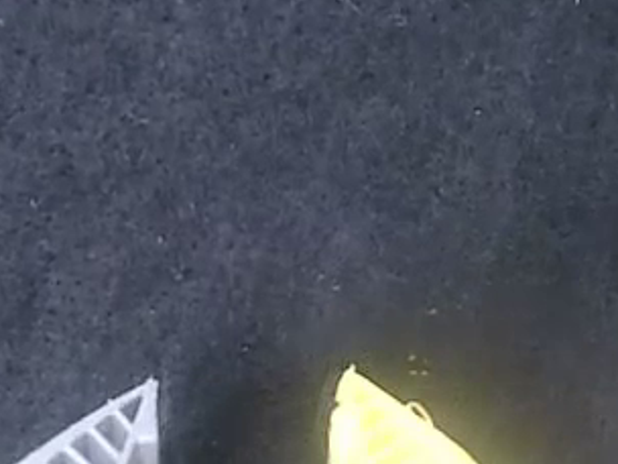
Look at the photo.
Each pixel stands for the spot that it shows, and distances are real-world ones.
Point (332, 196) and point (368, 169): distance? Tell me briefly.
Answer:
Estimated: 0.7 cm.
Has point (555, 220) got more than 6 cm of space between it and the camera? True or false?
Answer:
true
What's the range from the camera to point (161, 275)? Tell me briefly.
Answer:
13.4 cm or so.
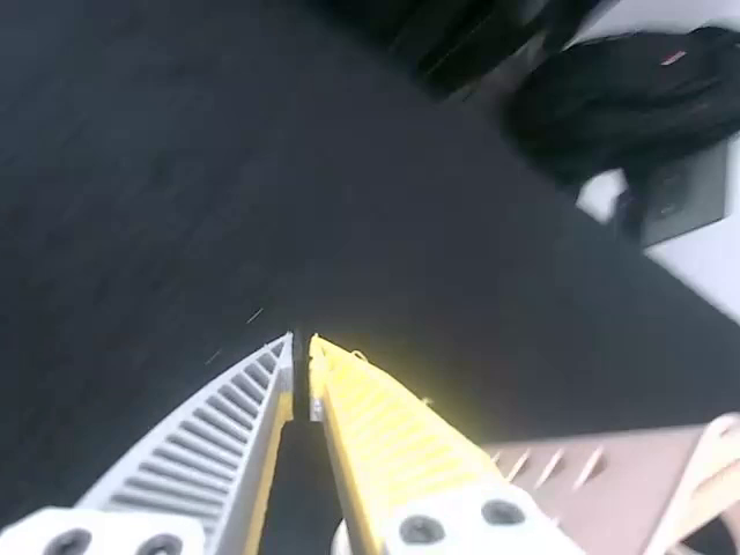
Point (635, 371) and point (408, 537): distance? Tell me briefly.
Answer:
Estimated: 30.3 cm.
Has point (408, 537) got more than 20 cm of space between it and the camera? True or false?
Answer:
false
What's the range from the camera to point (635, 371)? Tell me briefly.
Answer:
32.7 cm or so.
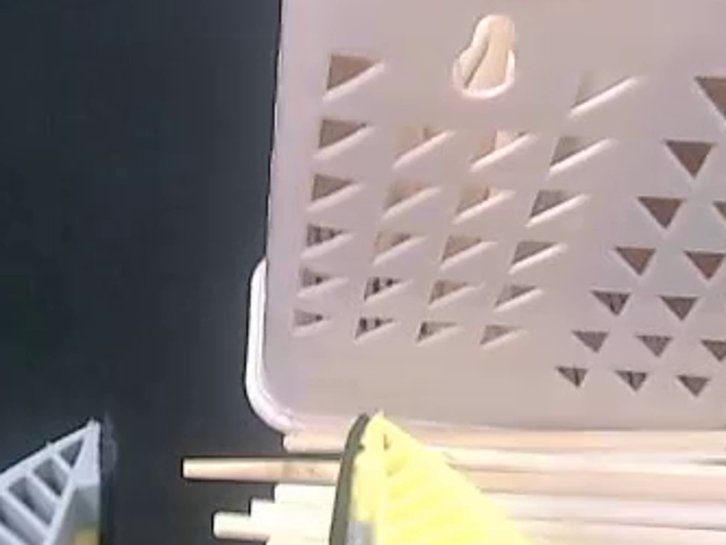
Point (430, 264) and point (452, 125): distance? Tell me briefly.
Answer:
Estimated: 4.4 cm.
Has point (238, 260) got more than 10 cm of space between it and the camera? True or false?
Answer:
true
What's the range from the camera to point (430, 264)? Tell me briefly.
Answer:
23.1 cm or so.
